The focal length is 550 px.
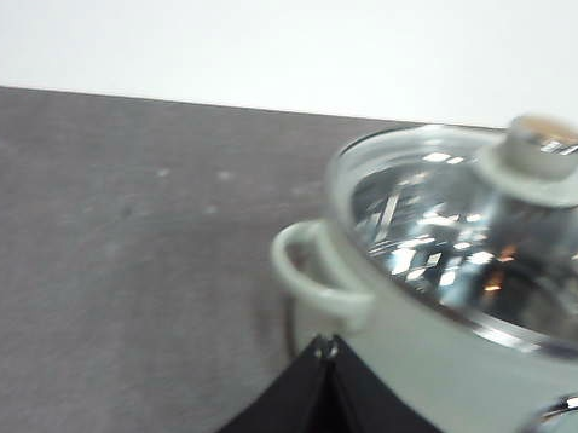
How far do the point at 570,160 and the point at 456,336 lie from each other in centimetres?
11.9

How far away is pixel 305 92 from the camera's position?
77.6 cm

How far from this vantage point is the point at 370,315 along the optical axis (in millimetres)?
269

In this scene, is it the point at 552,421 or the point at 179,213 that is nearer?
the point at 552,421

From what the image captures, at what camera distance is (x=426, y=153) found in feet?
1.307

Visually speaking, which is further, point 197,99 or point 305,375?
point 197,99

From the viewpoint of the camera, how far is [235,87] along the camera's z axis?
2.483 feet

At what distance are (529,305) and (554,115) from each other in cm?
55.0

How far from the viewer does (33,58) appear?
0.704 m

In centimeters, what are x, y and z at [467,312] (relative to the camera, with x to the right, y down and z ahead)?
(8.1, 4.4, 24.2)

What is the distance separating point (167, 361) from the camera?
374 millimetres

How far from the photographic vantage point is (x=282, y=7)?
707mm

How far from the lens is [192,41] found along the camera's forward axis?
71.7cm

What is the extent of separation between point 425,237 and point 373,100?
0.424 meters

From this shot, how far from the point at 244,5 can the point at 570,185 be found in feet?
1.707

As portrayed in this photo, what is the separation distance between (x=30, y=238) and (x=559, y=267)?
417mm

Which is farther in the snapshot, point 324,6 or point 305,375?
point 324,6

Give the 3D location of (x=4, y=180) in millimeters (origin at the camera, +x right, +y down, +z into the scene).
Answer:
(-262, -32, 531)

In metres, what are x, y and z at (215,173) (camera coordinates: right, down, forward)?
(-0.078, -0.046, 0.599)

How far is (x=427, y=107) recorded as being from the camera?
0.814 m

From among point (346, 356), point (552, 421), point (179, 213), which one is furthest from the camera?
point (179, 213)

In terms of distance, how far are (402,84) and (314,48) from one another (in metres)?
0.139

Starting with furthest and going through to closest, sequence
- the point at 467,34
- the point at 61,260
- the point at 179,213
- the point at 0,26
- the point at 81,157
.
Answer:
the point at 467,34 > the point at 0,26 > the point at 81,157 > the point at 179,213 > the point at 61,260
